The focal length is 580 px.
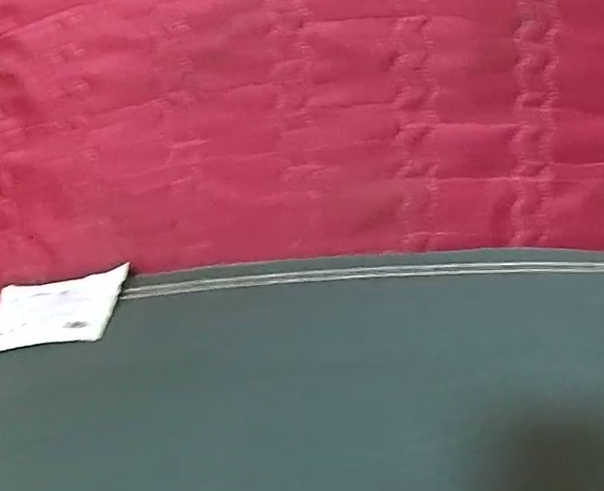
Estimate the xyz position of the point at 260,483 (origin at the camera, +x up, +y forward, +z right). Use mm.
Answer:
(-116, 272, -24)

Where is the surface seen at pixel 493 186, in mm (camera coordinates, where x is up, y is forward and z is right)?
(54, 479, 161)

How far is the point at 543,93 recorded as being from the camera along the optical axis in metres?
0.449

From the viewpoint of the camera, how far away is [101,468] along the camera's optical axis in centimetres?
30.0

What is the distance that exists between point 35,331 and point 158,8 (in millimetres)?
282

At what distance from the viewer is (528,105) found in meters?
0.454

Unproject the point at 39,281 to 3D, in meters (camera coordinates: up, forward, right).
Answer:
(-0.020, 0.546, -0.269)

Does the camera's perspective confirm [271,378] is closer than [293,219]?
Yes

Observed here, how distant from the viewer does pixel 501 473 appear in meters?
0.252

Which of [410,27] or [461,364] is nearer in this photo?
[461,364]

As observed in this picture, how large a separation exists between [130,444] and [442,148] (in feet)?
1.092

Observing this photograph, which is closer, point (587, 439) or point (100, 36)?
point (587, 439)

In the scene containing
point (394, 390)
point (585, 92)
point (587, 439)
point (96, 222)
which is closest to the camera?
point (587, 439)

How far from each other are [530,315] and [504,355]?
5.6 cm

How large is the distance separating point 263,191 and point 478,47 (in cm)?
21.5

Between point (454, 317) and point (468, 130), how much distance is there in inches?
6.73

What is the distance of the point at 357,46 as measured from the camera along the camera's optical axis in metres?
0.456

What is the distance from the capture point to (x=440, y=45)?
44.8 centimetres

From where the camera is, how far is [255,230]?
51.4 cm

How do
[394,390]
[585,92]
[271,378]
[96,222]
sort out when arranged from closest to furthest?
[394,390], [271,378], [585,92], [96,222]

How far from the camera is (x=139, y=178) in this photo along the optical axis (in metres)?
0.509

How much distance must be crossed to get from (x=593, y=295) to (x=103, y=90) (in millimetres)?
446

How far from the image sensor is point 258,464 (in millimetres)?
285
